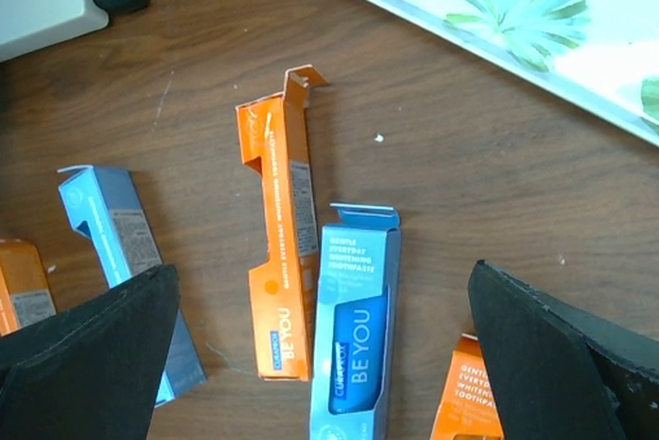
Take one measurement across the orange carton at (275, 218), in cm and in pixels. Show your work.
Real span ≈ 16.0 cm
Endpoints: (269, 378), (281, 93)
Apparent span = sqrt((281 - 269)^2 + (378 - 93)^2) = 285 px
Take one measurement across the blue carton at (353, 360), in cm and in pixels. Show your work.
Real span ≈ 4.2 cm
Endpoints: (314, 357), (389, 363)
Apparent span = sqrt((389 - 314)^2 + (363 - 357)^2) = 75 px
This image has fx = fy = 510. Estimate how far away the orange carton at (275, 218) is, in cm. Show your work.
Depth = focal length * real span / apparent span = 510 * 16.0 / 285 = 28.6 cm
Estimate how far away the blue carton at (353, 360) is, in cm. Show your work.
Depth = focal length * real span / apparent span = 510 * 4.2 / 75 = 28.6 cm
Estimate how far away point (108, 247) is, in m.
0.33
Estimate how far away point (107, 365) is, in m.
0.10
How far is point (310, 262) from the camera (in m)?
0.30
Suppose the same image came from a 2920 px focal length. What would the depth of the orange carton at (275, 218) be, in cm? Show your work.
Depth = focal length * real span / apparent span = 2920 * 16.0 / 285 = 163.9 cm
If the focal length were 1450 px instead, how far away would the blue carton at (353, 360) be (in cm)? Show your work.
Depth = focal length * real span / apparent span = 1450 * 4.2 / 75 = 81.2 cm
